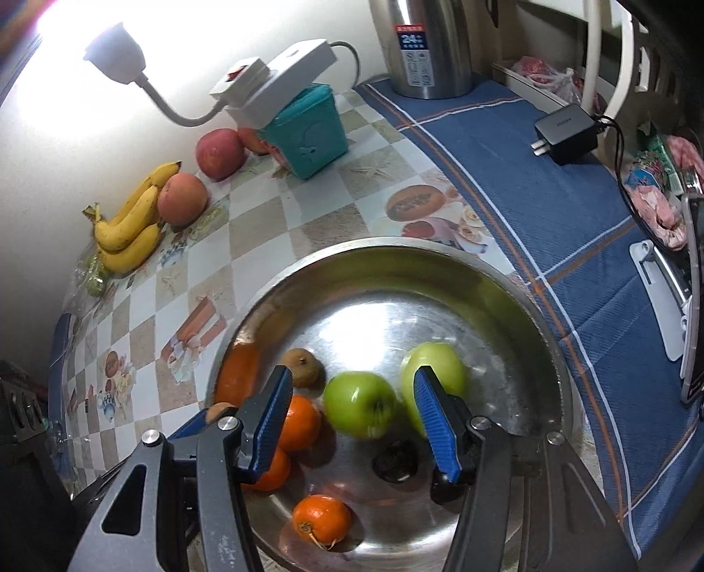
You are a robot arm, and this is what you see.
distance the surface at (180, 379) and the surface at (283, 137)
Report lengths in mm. 252mm
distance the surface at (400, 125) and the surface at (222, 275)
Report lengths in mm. 261mm
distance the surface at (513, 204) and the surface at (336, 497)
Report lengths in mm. 264mm
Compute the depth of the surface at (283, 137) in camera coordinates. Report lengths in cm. 21.2cm
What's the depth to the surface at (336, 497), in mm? 148mm
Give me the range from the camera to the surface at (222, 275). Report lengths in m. 0.248m
